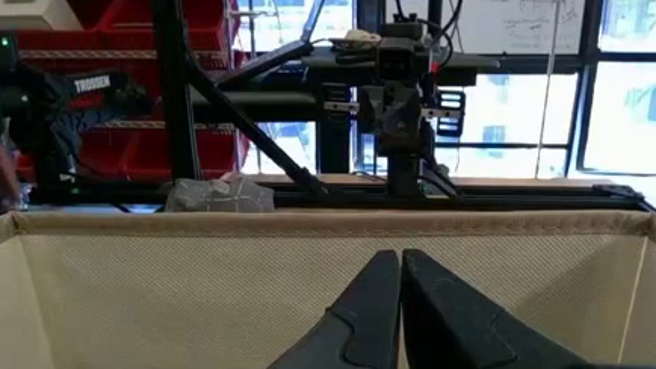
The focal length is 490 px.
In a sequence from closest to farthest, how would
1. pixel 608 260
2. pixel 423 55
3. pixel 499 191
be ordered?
pixel 608 260 < pixel 423 55 < pixel 499 191

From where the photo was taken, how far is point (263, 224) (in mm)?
223

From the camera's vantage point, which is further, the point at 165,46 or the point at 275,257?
the point at 165,46

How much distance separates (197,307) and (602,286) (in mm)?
190

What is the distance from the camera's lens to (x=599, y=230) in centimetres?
21.4

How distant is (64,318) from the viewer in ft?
0.789

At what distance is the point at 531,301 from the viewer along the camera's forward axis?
0.736 feet

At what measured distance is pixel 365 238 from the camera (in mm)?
221

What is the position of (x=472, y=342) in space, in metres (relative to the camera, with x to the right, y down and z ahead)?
(0.019, 0.021, 0.063)

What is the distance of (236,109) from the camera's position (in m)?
0.841

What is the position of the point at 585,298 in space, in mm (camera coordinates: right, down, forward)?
(122, 54, 223)

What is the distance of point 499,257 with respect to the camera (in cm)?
22.0

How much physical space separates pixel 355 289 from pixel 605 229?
0.179 m

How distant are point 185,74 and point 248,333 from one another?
24.33 inches

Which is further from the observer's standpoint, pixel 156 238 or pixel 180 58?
pixel 180 58

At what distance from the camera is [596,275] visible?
22.0 centimetres

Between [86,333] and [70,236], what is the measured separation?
0.049 meters

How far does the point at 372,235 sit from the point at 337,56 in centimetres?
42.5

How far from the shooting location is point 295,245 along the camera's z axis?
22.3 centimetres

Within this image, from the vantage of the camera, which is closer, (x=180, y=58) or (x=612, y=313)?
(x=612, y=313)

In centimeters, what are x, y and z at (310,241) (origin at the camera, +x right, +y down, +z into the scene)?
(-0.8, 2.6, 22.2)

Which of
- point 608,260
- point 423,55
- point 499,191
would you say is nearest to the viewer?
point 608,260
